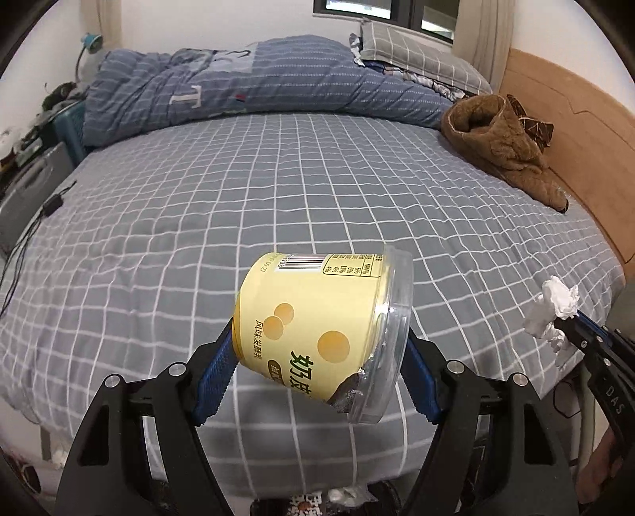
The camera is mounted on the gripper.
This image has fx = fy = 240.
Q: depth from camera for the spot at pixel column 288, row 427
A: 17.3 cm
